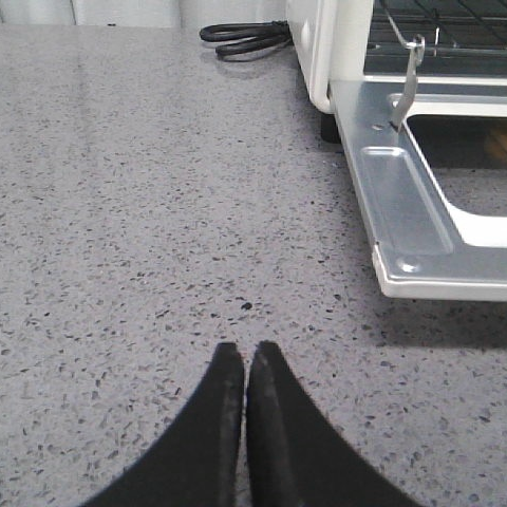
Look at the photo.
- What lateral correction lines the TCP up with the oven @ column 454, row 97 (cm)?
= 10.8 right
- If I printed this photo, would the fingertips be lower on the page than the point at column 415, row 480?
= no
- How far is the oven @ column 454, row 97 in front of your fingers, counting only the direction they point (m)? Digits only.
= 0.176
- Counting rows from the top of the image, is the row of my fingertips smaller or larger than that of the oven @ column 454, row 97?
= larger
